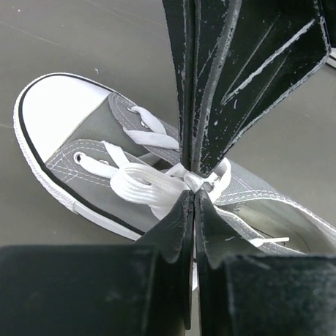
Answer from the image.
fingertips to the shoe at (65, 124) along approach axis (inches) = 2.4
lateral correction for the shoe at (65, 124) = left
